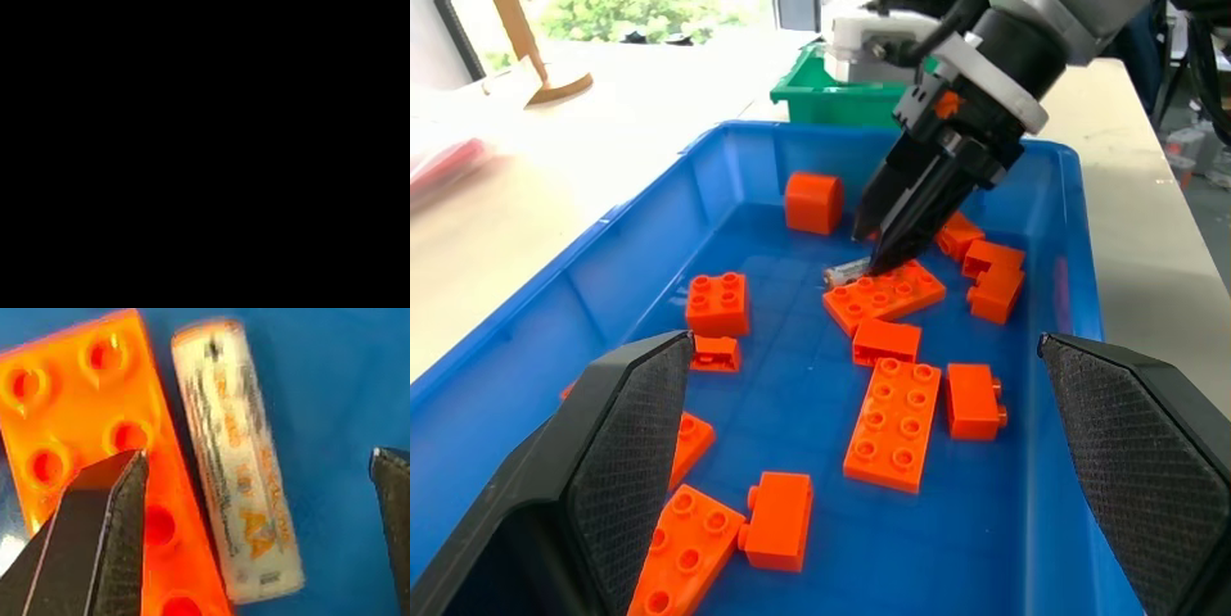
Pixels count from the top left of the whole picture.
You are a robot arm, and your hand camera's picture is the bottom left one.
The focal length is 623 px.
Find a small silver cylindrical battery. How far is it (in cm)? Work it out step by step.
Pixel: (237, 458)
Edge pixels: (205, 324), (269, 600)
Span in pixels = √((269 − 205)² + (600 − 324)²) = 283 px
True span ≈ 5.1 cm
Distance from the camera = focal length × true span / span in pixels = 623 × 5.1 / 283 = 11.2 cm
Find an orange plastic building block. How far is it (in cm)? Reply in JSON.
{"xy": [85, 420], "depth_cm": 11.6}
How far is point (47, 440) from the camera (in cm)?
11.6
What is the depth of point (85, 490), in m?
0.085
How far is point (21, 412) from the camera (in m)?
0.117
